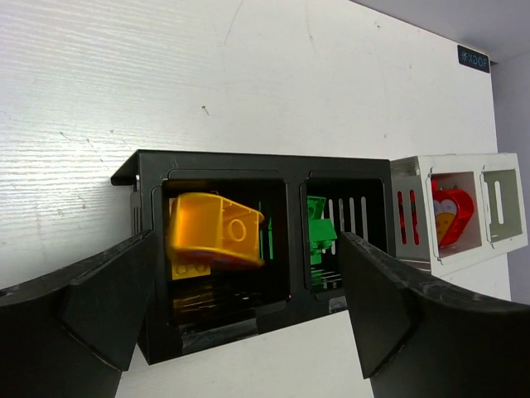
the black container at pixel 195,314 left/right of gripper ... left
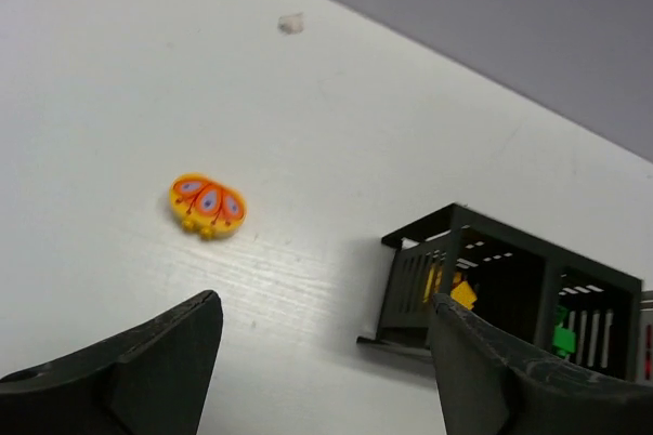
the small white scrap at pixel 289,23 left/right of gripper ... left
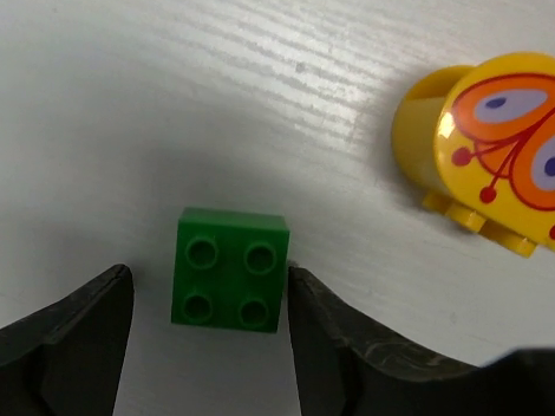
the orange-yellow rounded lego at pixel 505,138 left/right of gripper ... right
